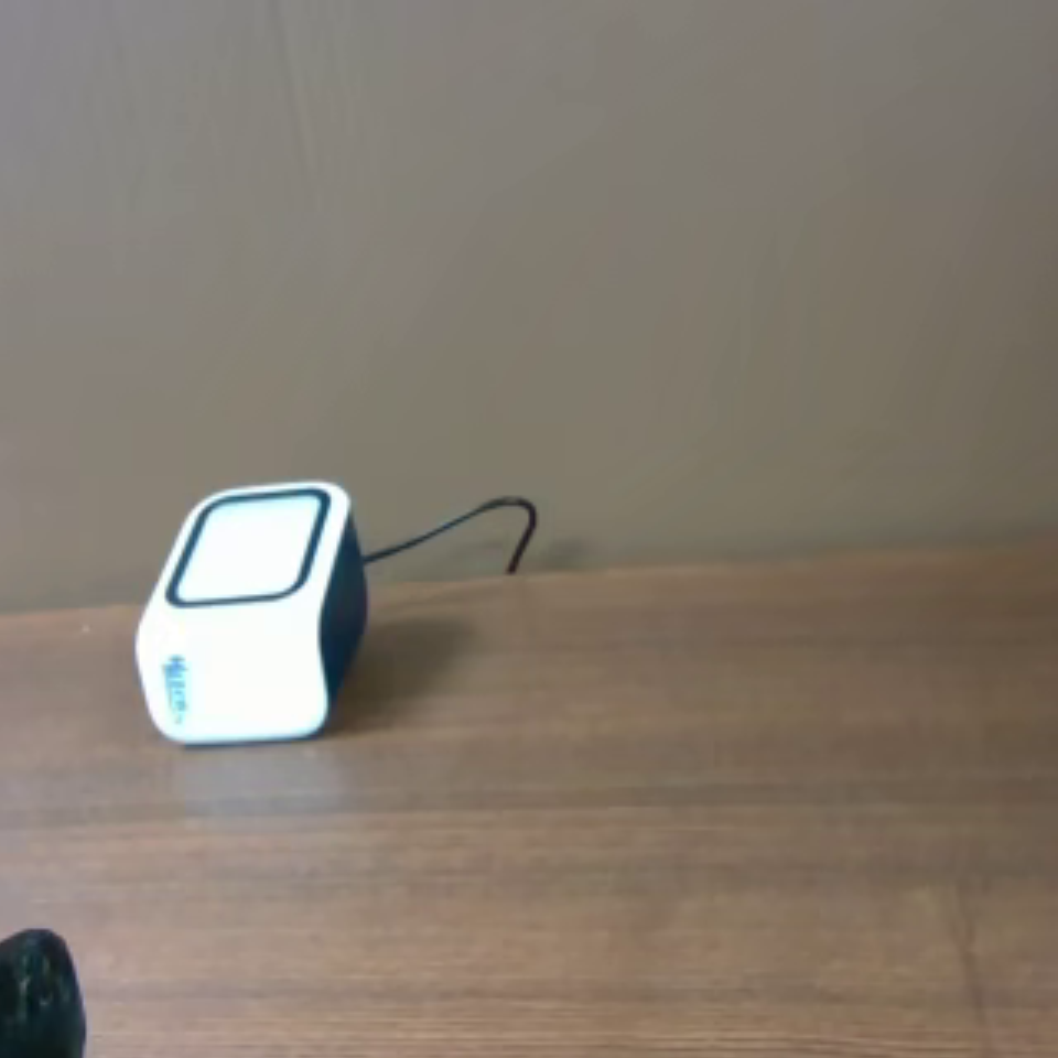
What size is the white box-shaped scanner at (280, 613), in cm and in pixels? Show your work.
Actual size ≈ 10.3 cm
Opposite edges: (143, 613), (365, 613)
Apparent size = 365 - 143 = 222 px
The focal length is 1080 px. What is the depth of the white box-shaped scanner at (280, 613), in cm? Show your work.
Distance = focal length · actual size / apparent size = 1080 · 10.3 / 222 = 50.1 cm
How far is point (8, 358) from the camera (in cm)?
63.9
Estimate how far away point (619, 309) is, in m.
0.593
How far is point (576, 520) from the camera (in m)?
0.648
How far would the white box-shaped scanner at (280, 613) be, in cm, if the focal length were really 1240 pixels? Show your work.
Distance = focal length · actual size / apparent size = 1240 · 10.3 / 222 = 57.5 cm
